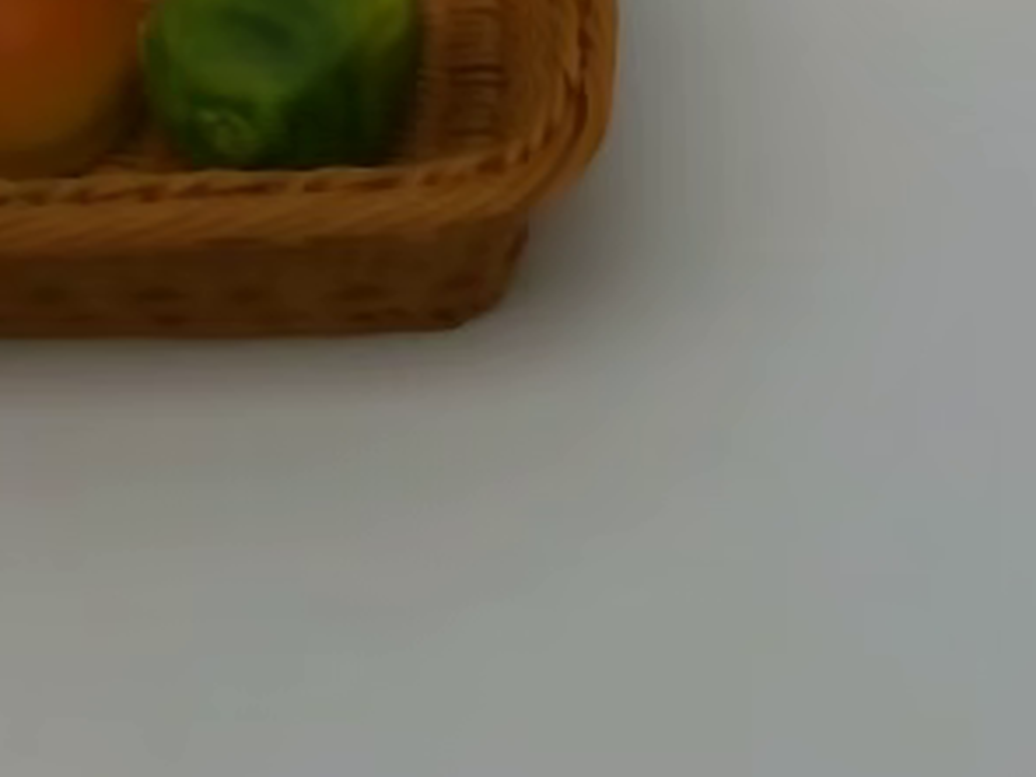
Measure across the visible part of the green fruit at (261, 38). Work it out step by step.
Real span: about 6.6 cm
Endpoints: (145, 38), (421, 38)
Apparent span = 421 - 145 = 276 px
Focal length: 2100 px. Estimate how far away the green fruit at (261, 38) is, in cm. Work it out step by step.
Depth = focal length * real span / apparent span = 2100 * 6.6 / 276 = 50.2 cm
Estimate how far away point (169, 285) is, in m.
0.49
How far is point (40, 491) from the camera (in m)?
0.50
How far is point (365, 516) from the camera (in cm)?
48.4
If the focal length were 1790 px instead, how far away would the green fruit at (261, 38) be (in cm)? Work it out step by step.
Depth = focal length * real span / apparent span = 1790 * 6.6 / 276 = 42.8 cm
